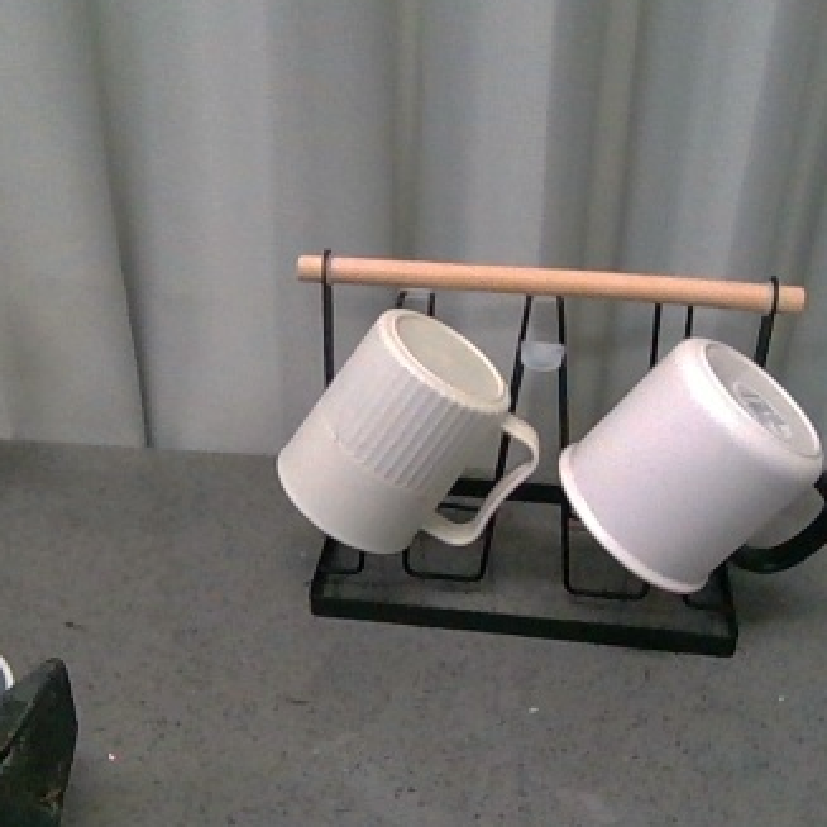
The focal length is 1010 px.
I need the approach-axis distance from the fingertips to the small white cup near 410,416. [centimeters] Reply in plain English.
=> 33.1 cm more.
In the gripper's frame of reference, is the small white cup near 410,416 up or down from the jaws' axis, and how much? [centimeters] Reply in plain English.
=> Move the gripper 14.2 cm down.
